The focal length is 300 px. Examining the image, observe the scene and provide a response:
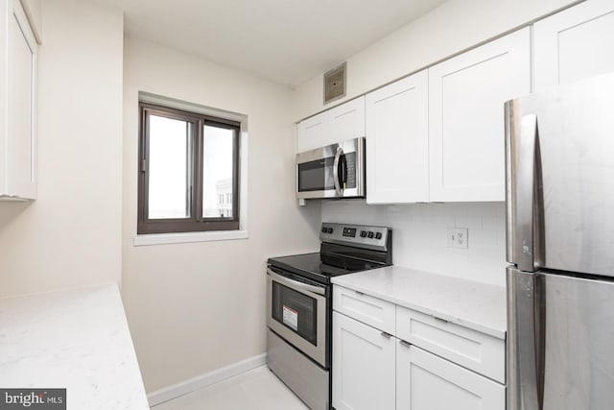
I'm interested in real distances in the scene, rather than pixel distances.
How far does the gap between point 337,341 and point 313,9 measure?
74.3 inches

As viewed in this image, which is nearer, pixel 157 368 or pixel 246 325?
pixel 157 368

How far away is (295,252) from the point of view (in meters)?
2.60

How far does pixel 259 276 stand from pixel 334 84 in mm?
1594

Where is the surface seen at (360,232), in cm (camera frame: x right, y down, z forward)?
(41, 22, 230)

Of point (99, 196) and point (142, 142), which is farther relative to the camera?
point (142, 142)

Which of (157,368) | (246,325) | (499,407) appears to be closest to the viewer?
(499,407)

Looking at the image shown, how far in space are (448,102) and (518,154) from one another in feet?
2.54

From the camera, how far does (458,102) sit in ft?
4.84

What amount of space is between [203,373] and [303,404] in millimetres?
753

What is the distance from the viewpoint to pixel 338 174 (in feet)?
6.67

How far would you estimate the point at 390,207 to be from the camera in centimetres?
218

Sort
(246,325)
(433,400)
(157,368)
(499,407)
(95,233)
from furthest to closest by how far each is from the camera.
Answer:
(246,325) → (157,368) → (95,233) → (433,400) → (499,407)

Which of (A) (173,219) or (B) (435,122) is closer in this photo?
(B) (435,122)

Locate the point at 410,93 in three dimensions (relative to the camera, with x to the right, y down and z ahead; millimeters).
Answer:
(591, -637, 1689)

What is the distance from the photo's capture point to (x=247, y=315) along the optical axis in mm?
2350

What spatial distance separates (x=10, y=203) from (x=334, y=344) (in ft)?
5.94

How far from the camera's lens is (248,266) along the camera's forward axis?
234 cm

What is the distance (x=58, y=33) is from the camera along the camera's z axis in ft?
4.76

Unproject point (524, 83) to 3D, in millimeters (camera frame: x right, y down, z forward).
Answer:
(919, -515, 1248)

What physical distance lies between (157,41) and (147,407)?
208cm

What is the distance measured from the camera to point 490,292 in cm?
151

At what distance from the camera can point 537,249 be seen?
81 cm
